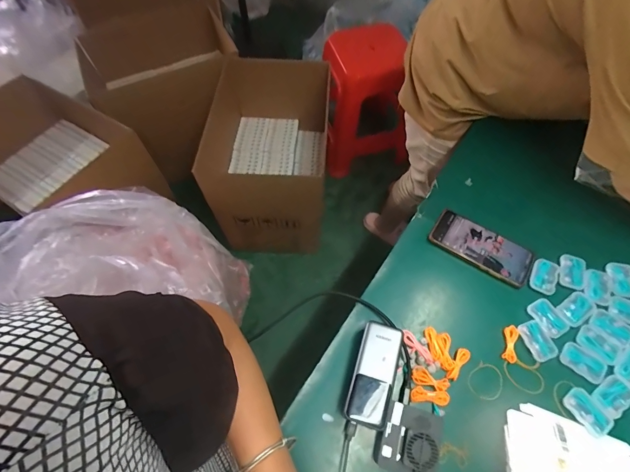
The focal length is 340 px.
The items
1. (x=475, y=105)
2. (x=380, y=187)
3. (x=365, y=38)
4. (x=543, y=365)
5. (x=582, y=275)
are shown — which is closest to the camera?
(x=543, y=365)

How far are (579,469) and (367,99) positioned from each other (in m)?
1.233

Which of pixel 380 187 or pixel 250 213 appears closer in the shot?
pixel 250 213

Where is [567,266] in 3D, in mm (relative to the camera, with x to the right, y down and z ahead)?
(415, 50, 555)

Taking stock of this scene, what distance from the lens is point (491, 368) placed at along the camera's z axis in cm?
49.5

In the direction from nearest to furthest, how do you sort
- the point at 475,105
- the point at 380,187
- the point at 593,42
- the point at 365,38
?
1. the point at 593,42
2. the point at 475,105
3. the point at 365,38
4. the point at 380,187

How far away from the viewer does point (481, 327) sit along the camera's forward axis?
0.524 m

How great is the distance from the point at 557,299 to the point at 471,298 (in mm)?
130

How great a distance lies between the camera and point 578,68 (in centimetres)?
50.6

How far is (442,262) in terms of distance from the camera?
0.569m

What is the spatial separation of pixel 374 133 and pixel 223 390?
1.363 metres

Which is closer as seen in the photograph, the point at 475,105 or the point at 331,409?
the point at 331,409

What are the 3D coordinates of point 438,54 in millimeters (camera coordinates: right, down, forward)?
(239, -353, 653)

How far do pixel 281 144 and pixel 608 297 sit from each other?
45.91 inches

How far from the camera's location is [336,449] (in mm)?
449

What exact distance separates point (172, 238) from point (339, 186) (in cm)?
88.6

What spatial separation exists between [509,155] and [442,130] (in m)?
0.149

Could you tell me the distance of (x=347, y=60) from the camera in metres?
1.199

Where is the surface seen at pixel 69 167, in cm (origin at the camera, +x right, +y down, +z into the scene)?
(-104.5, -29.0, 142.8)

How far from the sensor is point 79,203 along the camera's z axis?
94.1cm

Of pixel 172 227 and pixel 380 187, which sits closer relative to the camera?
pixel 172 227

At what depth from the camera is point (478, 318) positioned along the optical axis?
0.531 metres

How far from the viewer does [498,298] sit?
1.774 feet
